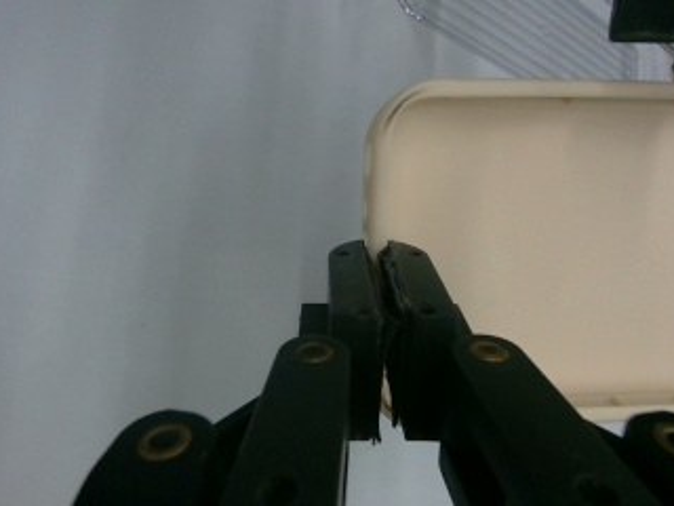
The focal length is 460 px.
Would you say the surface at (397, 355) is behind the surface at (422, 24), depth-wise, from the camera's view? no
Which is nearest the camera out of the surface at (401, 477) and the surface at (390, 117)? surface at (390, 117)
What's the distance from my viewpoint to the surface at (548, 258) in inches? 3.9
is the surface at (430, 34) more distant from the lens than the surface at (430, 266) yes
